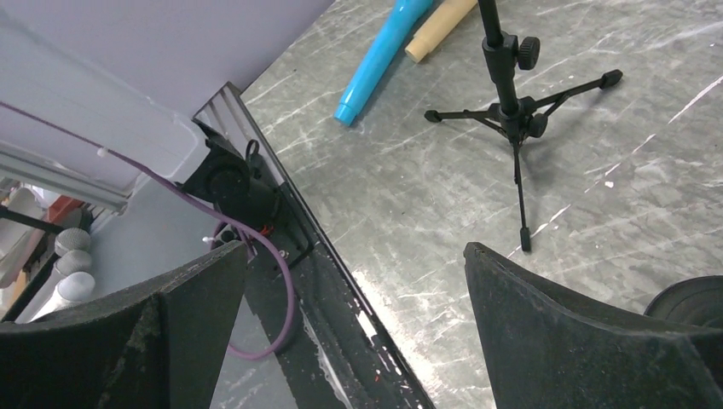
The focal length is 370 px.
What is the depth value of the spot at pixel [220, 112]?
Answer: That's 65.2 cm.
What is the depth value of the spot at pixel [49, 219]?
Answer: That's 73.6 cm.
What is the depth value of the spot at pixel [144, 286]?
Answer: That's 9.7 cm.
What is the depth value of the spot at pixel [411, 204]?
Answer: That's 42.2 cm.
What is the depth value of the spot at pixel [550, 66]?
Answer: That's 40.5 cm.
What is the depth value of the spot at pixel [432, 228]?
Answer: That's 40.0 cm.
